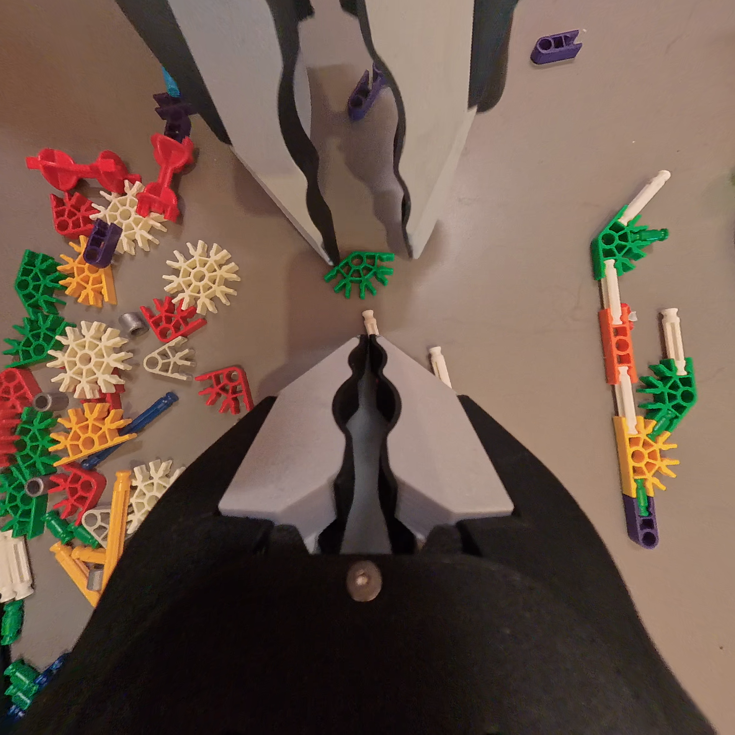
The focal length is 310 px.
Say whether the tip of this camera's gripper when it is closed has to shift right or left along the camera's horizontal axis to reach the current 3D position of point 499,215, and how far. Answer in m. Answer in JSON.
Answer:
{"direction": "right", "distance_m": 0.069}

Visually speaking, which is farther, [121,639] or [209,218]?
[209,218]

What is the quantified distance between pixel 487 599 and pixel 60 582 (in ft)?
0.704

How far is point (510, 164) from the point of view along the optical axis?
0.165 m

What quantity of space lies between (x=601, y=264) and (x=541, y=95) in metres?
0.099

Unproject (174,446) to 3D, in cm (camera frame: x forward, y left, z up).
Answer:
(15.8, 9.9, -4.0)

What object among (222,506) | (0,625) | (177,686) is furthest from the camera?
(0,625)

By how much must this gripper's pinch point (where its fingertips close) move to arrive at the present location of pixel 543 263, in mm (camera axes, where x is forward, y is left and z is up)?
(9, -91, 39)

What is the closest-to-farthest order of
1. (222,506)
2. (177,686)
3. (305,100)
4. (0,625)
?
(177,686), (222,506), (305,100), (0,625)

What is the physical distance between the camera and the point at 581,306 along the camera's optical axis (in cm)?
15.9

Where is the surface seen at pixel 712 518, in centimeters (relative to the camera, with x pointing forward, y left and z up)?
(15.0, -16.8, -7.3)

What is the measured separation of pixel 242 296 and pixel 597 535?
0.167 m

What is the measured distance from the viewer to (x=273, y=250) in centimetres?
16.5

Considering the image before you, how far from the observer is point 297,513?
6.4 centimetres

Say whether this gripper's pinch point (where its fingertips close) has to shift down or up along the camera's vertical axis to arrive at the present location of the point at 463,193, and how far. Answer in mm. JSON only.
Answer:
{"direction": "up", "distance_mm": 78}

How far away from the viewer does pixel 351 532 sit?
154 mm

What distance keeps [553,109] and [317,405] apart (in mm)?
204

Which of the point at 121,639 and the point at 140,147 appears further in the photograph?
the point at 140,147

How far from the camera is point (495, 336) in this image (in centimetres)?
15.9

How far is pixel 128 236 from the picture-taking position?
0.531ft

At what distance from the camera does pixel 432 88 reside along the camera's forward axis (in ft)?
0.278

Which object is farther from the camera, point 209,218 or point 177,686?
point 209,218

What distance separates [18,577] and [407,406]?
21.0cm

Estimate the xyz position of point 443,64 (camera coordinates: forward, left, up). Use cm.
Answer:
(8.0, -2.0, 7.9)

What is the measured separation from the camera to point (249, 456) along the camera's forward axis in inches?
2.93

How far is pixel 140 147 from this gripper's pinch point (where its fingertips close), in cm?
16.5

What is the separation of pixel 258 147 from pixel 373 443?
0.130m
